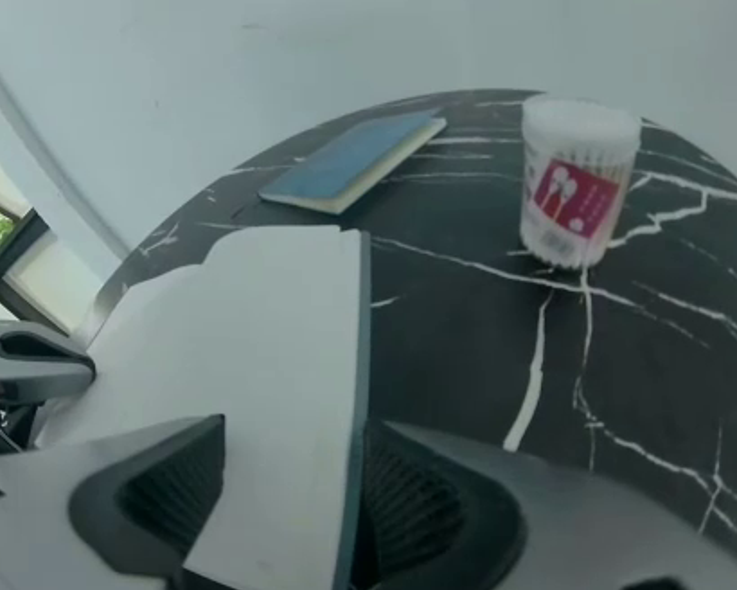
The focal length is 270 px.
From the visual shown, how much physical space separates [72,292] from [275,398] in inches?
56.04

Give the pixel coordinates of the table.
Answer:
(682, 362)

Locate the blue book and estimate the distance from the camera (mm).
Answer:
[351, 162], 276 mm

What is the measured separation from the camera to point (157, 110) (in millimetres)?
369

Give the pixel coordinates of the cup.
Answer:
[577,184]

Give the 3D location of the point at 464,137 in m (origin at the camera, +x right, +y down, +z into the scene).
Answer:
(0.116, -0.173, 0.284)

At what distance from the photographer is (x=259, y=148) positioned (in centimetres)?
50.7

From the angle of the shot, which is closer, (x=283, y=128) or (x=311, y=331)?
(x=311, y=331)

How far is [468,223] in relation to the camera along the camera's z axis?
0.186m

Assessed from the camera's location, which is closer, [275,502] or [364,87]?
[275,502]

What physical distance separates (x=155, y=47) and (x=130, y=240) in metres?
0.473

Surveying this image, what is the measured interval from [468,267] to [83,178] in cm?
77.7

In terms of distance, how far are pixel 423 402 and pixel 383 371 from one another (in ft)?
0.077

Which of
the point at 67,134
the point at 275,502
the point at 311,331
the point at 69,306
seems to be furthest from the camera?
the point at 69,306

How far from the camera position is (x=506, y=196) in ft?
0.645

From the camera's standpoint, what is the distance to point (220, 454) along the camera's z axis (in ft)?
0.269

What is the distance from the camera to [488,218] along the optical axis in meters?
0.185

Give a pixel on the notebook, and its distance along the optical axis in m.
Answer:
(252, 362), 0.123 m

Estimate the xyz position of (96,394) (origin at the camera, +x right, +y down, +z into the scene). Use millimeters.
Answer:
(-214, 88, 141)

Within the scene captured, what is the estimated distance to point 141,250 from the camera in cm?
34.0

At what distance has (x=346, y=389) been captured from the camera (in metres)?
0.121
